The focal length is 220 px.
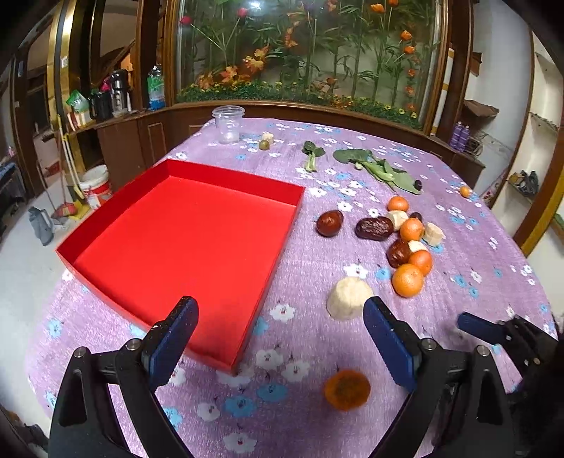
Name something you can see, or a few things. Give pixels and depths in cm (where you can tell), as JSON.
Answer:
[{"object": "empty red tray", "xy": [197, 229], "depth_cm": 24.8}, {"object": "clear plastic cup", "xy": [228, 123]}, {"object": "small orange", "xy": [464, 192], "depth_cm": 42.2}]

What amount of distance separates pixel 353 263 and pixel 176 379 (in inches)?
8.26

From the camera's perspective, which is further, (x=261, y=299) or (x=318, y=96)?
(x=318, y=96)

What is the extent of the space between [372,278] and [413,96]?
1578 mm

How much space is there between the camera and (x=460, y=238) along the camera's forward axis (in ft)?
0.951

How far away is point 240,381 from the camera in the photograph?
0.441ft

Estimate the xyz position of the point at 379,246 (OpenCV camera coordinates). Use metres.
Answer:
(0.126, 0.011, 0.257)

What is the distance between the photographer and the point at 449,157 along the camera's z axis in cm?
112.6

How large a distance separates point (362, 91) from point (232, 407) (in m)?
1.579

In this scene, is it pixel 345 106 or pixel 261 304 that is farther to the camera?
pixel 345 106

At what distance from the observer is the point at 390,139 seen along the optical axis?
1.227m

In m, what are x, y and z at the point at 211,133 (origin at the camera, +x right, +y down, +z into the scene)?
(-0.190, -0.282, 0.520)

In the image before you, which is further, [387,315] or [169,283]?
[169,283]

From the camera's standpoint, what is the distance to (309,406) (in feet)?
0.402

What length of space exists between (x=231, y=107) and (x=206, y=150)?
12.7cm

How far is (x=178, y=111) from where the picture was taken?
1.135m

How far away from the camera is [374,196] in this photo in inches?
13.58

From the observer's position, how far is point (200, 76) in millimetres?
1056
